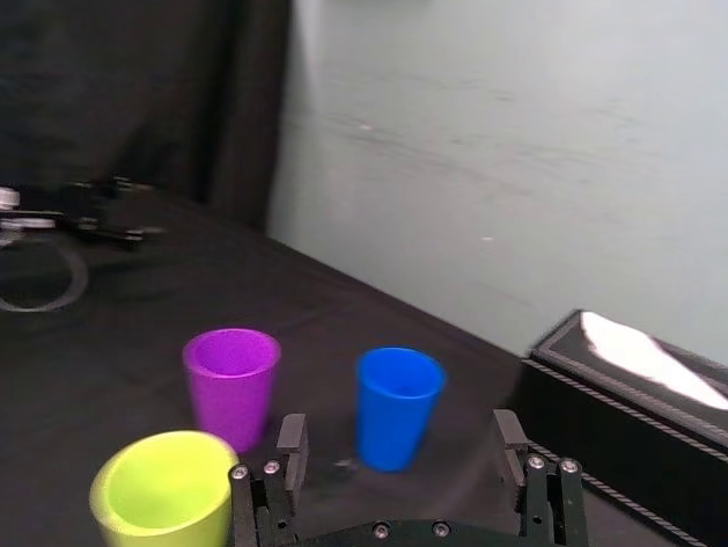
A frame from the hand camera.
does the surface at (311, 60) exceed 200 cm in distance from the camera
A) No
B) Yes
A) No
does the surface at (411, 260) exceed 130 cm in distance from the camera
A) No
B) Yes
A) No
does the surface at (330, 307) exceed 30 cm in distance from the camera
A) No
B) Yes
B) Yes
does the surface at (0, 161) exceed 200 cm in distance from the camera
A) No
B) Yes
A) No
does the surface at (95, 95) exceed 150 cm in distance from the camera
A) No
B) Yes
A) No
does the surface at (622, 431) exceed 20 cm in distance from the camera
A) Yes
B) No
A) Yes
